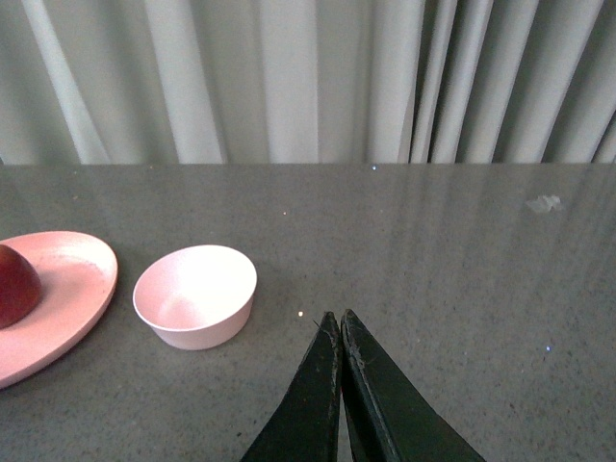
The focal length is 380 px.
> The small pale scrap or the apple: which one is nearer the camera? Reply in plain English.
I'd say the apple.
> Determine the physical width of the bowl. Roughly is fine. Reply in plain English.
My estimate is 12 cm.
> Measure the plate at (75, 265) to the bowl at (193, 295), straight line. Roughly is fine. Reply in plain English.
Somewhere around 17 cm.
